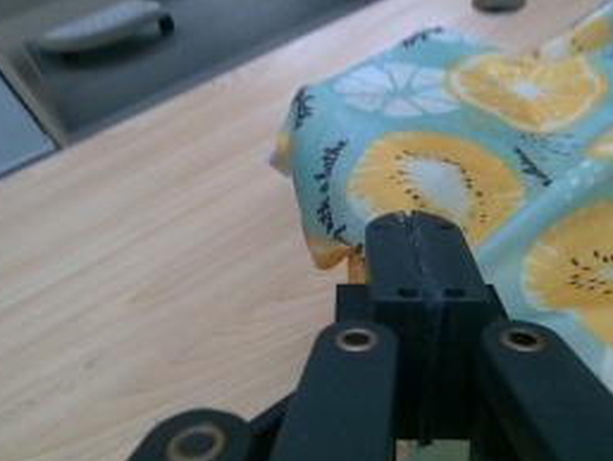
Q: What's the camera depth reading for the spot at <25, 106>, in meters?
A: 1.277
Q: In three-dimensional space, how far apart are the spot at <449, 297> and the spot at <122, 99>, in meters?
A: 1.606
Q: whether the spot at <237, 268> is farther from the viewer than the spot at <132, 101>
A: No.
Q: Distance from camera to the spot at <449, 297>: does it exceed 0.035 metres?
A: Yes.
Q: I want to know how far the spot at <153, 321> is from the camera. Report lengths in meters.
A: 0.308
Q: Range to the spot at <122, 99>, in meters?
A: 1.539
